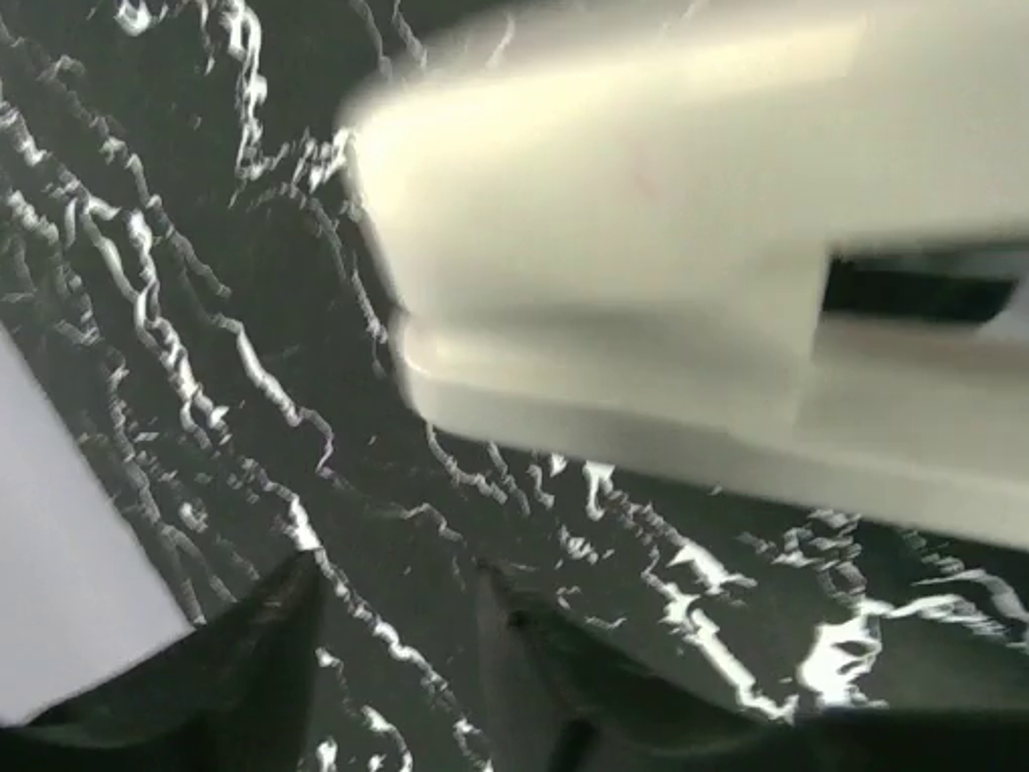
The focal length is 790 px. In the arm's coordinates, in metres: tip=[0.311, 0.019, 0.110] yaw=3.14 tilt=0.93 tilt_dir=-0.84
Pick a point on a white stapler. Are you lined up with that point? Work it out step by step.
White stapler: at (627, 176)
Spot straight below the gripper: (638, 483)
Offset right in the picture: about 0.062 m
Offset up in the picture: about 0.062 m
Picture right, in the arm's axes = (cos(yaw), sin(yaw)) = (cos(3.14), sin(3.14)) = (-1.000, 0.002)
Picture up, in the arm's axes = (-sin(yaw), cos(yaw)) = (-0.002, -1.000)
Move = offset right * picture right + offset up * picture up = 0.062 * (-1.000, 0.002) + 0.062 * (-0.002, -1.000) = (-0.062, -0.062) m
Target = tip + move = (0.311, 0.019) + (-0.062, -0.062) = (0.249, -0.043) m
Length of the move = sqrt((-0.062)^2 + (-0.062)^2) = 0.088 m
Lined up (within 0.02 m)? 0.088 >= 0.02, so no
